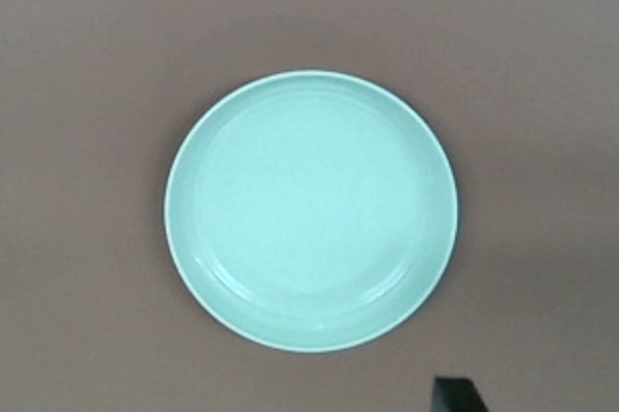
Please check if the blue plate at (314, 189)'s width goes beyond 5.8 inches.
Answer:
Yes.
